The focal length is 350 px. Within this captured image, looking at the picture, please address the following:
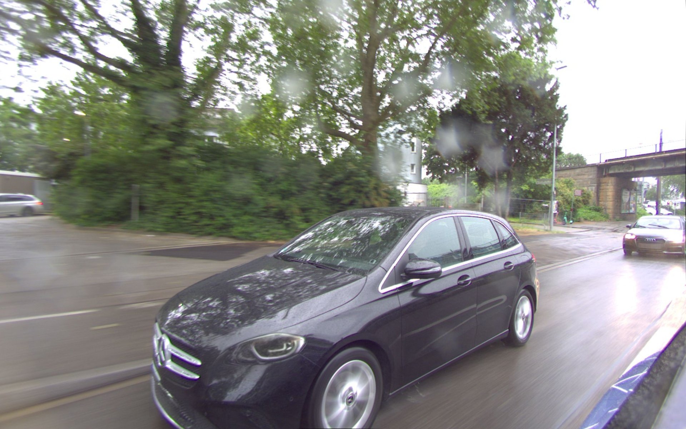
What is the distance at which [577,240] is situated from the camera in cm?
1680

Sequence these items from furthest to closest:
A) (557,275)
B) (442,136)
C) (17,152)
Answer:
(17,152) > (442,136) > (557,275)

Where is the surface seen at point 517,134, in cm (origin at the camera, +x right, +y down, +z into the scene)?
(1062, -431, 2108)

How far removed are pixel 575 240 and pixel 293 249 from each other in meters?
16.7

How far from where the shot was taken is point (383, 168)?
16128mm

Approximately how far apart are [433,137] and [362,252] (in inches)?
778

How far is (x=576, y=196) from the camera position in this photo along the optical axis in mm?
32741

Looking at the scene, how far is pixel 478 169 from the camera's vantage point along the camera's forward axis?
25.8 meters

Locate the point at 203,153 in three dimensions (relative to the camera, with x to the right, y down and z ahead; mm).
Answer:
(-6051, -2468, 15931)

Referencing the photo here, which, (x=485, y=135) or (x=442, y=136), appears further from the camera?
(x=442, y=136)

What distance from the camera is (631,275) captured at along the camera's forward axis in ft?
27.4

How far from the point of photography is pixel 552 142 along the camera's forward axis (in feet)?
78.5

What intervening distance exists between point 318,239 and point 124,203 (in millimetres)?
14523

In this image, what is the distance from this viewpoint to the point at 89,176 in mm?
16834

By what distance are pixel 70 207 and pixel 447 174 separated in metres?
47.2

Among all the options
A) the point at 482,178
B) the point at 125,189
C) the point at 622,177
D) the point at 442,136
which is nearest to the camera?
the point at 125,189

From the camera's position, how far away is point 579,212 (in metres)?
33.7

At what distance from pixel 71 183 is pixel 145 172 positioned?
661 cm

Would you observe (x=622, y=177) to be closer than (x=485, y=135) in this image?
No

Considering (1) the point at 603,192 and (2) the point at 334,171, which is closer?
(2) the point at 334,171

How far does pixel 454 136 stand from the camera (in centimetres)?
2210

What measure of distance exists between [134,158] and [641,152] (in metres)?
44.7

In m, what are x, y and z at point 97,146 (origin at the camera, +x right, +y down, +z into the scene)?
(-13.90, -3.57, 20.48)
